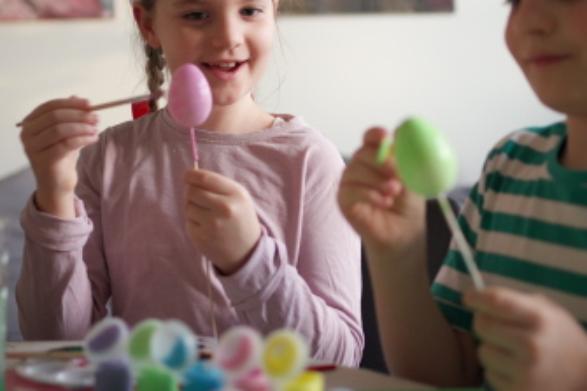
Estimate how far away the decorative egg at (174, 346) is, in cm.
83.7
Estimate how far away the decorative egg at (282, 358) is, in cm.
79.9
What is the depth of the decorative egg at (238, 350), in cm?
80.6
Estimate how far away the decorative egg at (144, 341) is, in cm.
84.8
